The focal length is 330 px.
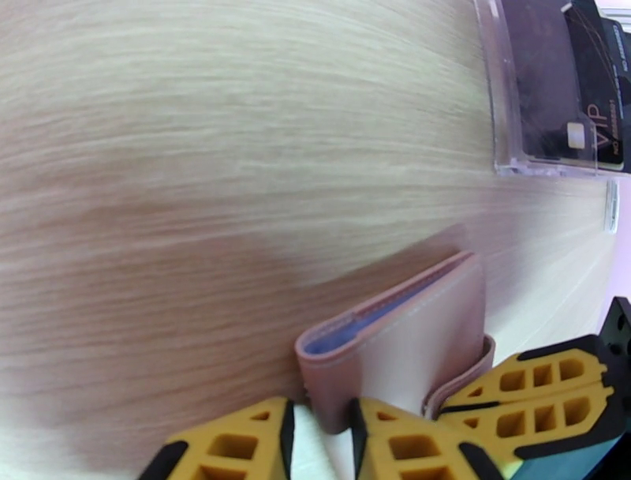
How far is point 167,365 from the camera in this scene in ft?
0.24

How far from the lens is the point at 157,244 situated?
6.7cm

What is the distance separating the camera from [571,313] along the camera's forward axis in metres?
0.26

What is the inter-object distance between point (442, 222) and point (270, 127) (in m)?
0.07

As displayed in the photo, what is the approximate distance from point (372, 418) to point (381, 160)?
7.1 centimetres

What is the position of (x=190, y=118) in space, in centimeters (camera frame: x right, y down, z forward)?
(-2.8, -2.8, 6.5)

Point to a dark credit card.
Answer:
(603,95)

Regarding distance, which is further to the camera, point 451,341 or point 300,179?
point 451,341

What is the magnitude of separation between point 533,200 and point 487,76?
7.7 centimetres

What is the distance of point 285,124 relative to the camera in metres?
0.08

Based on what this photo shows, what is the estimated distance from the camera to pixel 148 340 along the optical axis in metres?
0.07

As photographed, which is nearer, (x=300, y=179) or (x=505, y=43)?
(x=300, y=179)

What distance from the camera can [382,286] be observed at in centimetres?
10.3

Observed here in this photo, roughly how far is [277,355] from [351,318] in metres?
0.02

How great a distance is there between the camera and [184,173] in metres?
0.07

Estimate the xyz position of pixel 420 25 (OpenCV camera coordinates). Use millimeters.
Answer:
(36, -76, 91)

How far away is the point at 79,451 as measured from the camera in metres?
0.06

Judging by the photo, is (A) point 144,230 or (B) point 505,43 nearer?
(A) point 144,230

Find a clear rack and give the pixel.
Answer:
(543,95)
